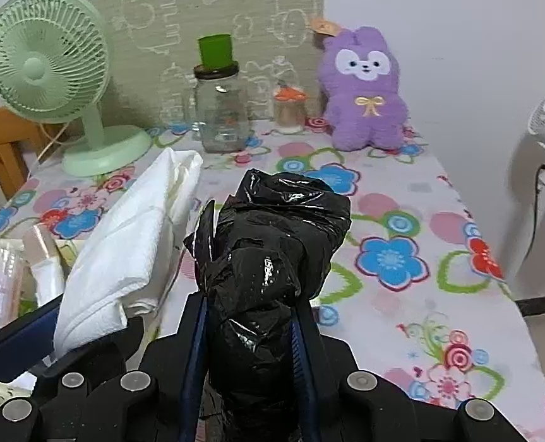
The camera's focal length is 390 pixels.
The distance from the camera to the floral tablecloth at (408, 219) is 18 inches.
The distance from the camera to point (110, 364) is 4 inches.
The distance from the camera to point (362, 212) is 19 inches.
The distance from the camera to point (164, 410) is 3 inches.
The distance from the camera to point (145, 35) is 25 inches.
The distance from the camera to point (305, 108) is 28 inches.
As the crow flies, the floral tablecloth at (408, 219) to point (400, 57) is 15 inches.
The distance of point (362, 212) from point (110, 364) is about 16 inches.
